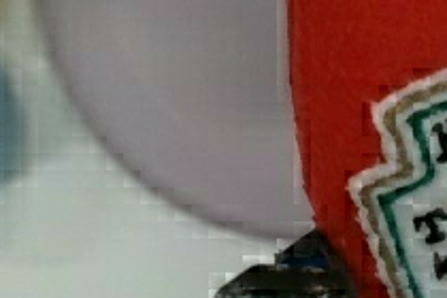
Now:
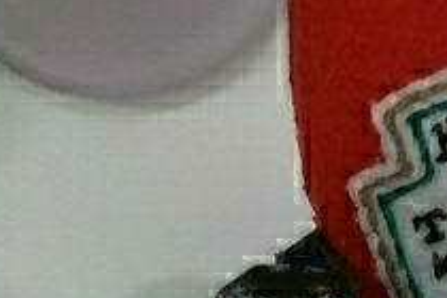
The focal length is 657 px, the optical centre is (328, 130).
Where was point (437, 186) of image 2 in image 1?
moved
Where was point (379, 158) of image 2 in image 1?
moved
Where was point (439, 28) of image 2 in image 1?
moved
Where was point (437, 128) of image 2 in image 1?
moved
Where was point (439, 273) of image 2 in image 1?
moved
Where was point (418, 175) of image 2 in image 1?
moved
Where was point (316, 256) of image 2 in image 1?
on the gripper
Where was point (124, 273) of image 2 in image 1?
out of view
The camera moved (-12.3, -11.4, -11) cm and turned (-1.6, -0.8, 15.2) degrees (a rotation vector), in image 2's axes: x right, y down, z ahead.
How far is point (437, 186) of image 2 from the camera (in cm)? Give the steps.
In image 1: it moved, so can't triangulate
Estimated depth: about 12.6 cm
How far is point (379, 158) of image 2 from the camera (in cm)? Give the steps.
In image 1: it moved, so can't triangulate
Estimated depth: about 12.8 cm
